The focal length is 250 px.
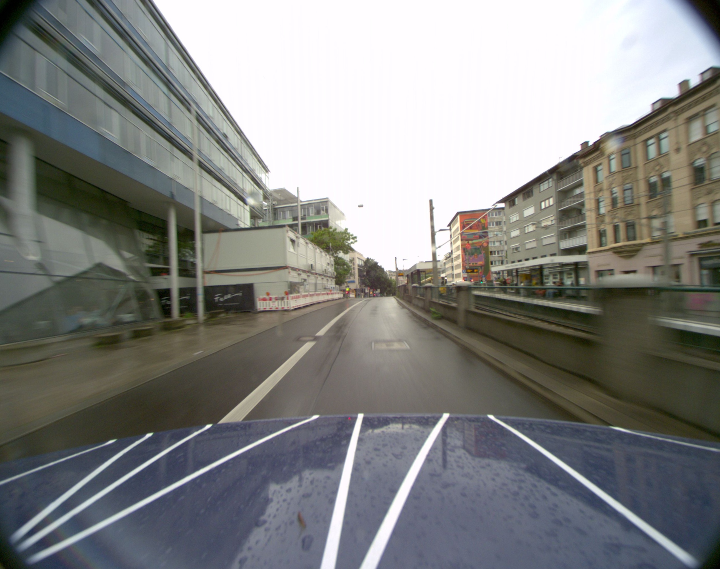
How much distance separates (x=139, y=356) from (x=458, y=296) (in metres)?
8.94

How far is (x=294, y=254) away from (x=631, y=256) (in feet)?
110

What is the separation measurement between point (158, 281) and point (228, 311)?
5.20 m

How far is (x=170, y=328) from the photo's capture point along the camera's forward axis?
34.2 ft

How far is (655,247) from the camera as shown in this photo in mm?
23925

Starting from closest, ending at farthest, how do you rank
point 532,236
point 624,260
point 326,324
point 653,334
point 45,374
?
1. point 653,334
2. point 45,374
3. point 326,324
4. point 624,260
5. point 532,236

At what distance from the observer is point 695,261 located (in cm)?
2136

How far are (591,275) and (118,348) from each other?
42175mm

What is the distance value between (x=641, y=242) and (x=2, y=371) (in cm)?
4062

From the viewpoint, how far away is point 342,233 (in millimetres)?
38440

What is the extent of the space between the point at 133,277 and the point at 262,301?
790 cm

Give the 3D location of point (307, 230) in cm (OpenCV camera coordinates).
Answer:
(-1129, -1197, 5329)

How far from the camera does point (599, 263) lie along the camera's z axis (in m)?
29.4

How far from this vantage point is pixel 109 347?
25.2 ft

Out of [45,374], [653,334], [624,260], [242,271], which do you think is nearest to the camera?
[653,334]

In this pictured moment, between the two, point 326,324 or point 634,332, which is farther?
point 326,324

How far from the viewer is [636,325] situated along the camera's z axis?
8.59 ft

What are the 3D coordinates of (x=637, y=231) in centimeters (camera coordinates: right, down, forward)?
(2746, -559, 2510)

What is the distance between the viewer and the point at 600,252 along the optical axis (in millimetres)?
29365

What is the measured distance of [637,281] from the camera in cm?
3018

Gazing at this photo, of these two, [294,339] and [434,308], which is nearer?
[294,339]

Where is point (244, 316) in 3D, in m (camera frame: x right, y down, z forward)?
(-7.33, 1.79, 15.85)

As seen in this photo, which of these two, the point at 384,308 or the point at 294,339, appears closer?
the point at 294,339
